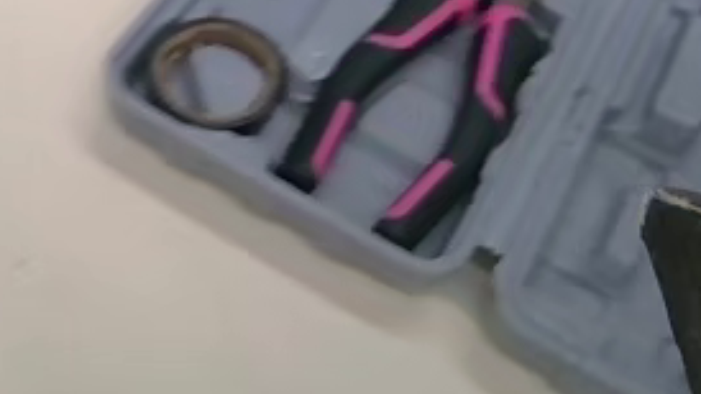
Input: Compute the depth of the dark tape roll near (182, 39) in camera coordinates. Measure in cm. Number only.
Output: 31.2
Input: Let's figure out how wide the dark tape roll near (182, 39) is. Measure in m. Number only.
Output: 0.045
